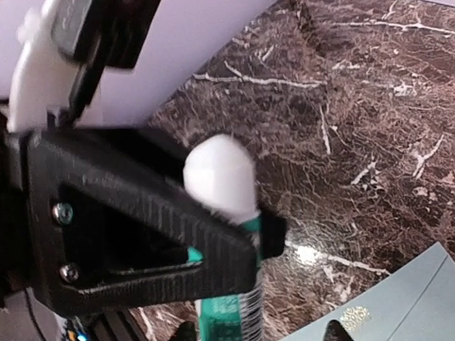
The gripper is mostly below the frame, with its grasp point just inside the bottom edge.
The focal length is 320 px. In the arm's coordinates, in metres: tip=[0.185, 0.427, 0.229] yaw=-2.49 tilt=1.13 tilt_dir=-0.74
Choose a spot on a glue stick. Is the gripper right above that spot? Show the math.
Glue stick: pixel (233, 330)
Where the gripper would land: (262, 336)
Gap right in the image ≈ -0.007 m
Gap up in the image ≈ 0.002 m
Image right, in the arm's axes = (cos(yaw), sin(yaw)) = (cos(-2.49), sin(-2.49)) = (-0.795, -0.606)
Image up, in the arm's axes = (-sin(yaw), cos(yaw)) = (0.606, -0.795)
Move = gap right × image right + gap up × image up = -0.007 × (-0.795, -0.606) + 0.002 × (0.606, -0.795) = (0.007, 0.003) m
Goal = tip + move = (0.185, 0.427) + (0.007, 0.003) = (0.192, 0.430) m
Length of the move = √(0.007² + 0.003²) = 0.008 m
Lined up (within 0.02 m)? 0.008 < 0.02, so yes
